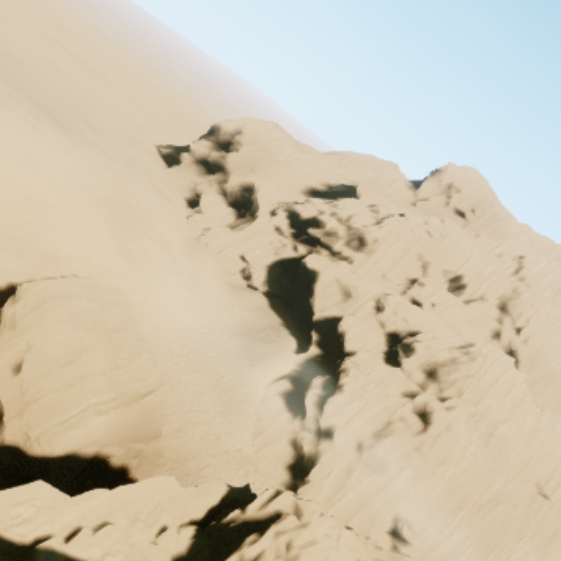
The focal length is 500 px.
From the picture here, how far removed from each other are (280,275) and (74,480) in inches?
1550

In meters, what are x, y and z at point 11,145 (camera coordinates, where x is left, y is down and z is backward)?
(19.52, -9.78, -34.70)

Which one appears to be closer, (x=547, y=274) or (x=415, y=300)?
(x=415, y=300)

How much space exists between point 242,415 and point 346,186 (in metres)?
47.7

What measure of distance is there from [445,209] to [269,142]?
91.7 ft

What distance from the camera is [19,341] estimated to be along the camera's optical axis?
21.8 meters

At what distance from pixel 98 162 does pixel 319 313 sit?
26.4m

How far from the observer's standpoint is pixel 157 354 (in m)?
34.5

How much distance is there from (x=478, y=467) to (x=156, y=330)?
2361 cm

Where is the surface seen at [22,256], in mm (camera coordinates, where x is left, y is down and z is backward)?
(15204, -1379, -28319)

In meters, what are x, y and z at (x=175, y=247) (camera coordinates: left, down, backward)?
(10.83, -3.35, -50.25)

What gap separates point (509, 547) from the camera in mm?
33038

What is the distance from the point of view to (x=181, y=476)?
93.1 feet

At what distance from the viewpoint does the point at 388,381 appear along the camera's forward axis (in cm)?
4068

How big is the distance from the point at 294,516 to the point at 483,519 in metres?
23.1

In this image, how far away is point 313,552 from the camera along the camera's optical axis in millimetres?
13630

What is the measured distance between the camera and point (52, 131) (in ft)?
143

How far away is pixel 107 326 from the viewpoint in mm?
24984

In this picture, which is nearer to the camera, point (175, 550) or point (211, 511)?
point (175, 550)

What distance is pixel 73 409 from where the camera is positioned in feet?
69.7

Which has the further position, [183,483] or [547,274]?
[547,274]

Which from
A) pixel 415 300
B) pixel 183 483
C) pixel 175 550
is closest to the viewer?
pixel 175 550

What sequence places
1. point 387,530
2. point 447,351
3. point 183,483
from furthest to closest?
point 447,351 > point 387,530 > point 183,483
